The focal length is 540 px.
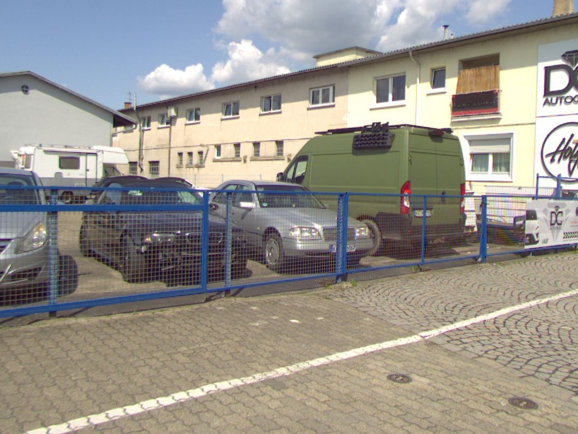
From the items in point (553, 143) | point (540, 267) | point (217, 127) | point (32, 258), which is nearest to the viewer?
point (32, 258)

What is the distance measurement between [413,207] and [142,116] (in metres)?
37.5

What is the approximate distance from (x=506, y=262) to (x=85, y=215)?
26.9ft

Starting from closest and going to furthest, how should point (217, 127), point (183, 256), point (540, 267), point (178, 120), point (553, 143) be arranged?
point (183, 256) < point (540, 267) < point (553, 143) < point (217, 127) < point (178, 120)

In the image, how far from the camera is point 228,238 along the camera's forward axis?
6.33 m

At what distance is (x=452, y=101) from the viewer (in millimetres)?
22082

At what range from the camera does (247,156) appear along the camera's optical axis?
32.9 metres

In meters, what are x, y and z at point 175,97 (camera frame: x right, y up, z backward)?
(-8.15, 8.30, -38.28)

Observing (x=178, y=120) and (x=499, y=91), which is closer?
(x=499, y=91)

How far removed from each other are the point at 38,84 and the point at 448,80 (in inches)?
931

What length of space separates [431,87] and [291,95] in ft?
29.9

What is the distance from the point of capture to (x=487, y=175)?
21053mm

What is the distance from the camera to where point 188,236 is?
276 inches

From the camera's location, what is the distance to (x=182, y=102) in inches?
1529

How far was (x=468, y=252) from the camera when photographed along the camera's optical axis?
11.8m

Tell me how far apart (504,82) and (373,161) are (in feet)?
40.0

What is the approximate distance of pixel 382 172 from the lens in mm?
10559

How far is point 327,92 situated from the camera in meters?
31.5

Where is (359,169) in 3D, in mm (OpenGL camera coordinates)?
(1434, 939, -11031)

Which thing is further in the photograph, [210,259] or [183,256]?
[210,259]

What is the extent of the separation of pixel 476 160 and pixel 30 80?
2534cm

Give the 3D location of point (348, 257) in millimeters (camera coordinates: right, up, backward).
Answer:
(851, -553, -7737)

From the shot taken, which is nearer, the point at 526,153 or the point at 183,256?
the point at 183,256
